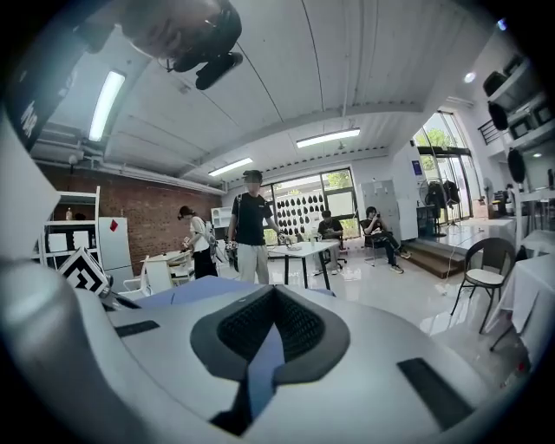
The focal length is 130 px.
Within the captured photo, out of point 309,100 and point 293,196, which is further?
point 293,196

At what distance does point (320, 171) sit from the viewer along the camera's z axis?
157.29 inches

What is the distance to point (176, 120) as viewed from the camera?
153.1cm

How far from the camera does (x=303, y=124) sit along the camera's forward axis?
1975mm

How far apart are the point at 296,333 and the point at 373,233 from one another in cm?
302.9

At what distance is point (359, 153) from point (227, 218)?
187.68 inches

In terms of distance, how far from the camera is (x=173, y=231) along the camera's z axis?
3.01 meters

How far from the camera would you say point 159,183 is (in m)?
2.73

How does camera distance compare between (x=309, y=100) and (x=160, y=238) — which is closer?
(x=309, y=100)

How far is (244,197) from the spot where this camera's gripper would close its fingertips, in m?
1.40

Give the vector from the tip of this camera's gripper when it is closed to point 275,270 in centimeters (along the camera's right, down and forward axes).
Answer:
(-0.8, 124.2, 302.7)

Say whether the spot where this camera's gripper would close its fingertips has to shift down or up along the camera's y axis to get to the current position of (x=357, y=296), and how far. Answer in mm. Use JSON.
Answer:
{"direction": "down", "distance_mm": 1034}

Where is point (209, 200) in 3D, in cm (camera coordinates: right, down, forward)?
(-236.1, -65.9, 432.3)

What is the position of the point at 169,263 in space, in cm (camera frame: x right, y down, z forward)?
(-188.6, 78.0, 187.5)

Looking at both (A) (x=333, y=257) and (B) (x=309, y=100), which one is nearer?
(B) (x=309, y=100)

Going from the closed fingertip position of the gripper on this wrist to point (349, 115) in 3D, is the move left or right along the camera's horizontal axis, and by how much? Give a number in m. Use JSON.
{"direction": "right", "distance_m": 1.260}

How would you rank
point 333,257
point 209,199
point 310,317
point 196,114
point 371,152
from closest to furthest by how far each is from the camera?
1. point 310,317
2. point 196,114
3. point 333,257
4. point 371,152
5. point 209,199

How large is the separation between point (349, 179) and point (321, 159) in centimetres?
113.0

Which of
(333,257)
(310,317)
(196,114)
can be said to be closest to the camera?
(310,317)

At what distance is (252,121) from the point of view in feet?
6.58

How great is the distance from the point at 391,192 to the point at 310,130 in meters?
2.63

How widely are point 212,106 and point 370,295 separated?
11.804 ft

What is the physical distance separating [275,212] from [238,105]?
3460 mm

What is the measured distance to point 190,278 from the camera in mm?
1959

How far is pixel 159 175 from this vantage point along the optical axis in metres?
2.46

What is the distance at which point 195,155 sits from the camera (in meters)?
2.66

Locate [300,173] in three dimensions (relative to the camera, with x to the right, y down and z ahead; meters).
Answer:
(0.818, -1.515, 4.174)
